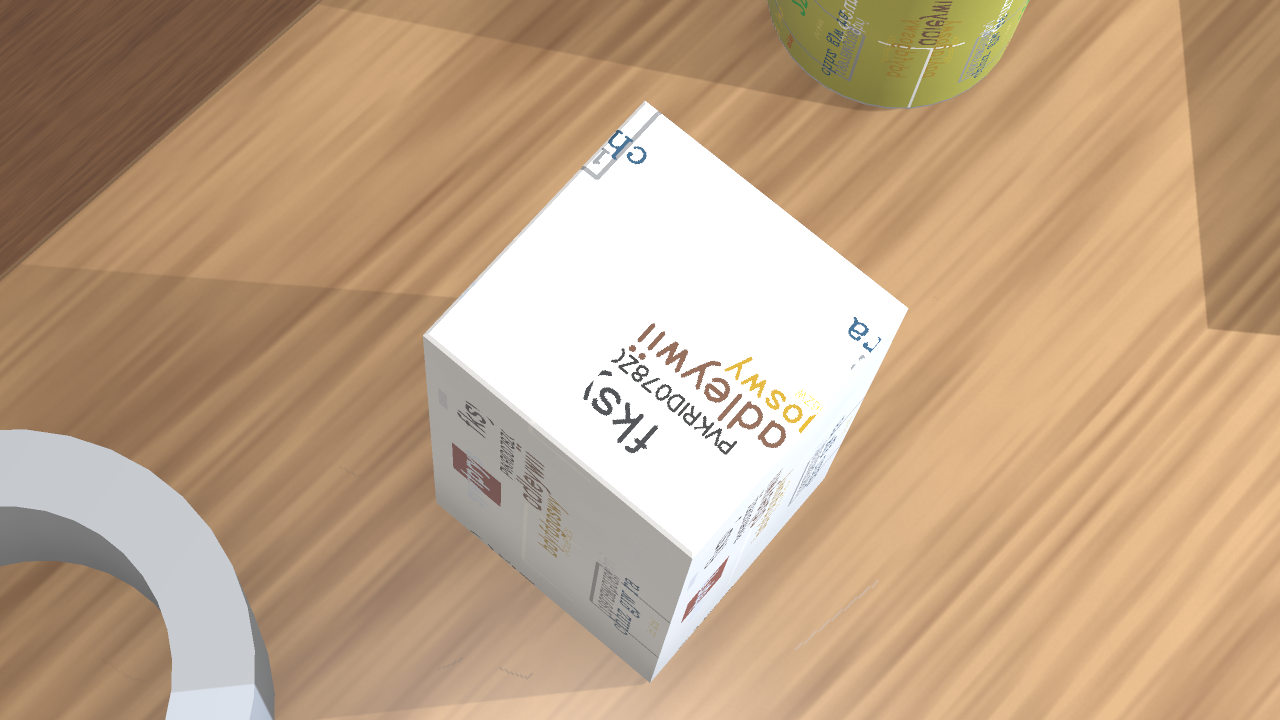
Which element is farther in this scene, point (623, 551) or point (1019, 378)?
point (1019, 378)

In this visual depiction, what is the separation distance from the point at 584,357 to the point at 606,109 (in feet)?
0.536

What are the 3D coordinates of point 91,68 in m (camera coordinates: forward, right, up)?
(1.396, -0.336, 0.179)

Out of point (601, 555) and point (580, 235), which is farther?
point (601, 555)

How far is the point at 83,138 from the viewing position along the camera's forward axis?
4.530 feet

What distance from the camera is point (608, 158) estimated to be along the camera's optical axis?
0.450 meters

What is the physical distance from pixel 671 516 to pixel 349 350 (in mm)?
158

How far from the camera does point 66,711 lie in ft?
1.729

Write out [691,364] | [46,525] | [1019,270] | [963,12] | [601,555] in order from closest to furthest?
1. [691,364]
2. [601,555]
3. [46,525]
4. [963,12]
5. [1019,270]

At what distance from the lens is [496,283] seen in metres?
0.440

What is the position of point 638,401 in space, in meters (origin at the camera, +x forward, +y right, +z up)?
(0.433, 0.000, -0.008)

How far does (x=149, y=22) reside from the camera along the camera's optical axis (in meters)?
1.409

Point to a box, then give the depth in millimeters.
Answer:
(648, 386), 435 millimeters

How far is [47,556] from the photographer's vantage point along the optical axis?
0.534 metres

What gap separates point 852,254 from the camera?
0.577 m

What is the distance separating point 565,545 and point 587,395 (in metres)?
0.064

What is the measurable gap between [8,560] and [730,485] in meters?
0.197

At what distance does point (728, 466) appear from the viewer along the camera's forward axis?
430mm
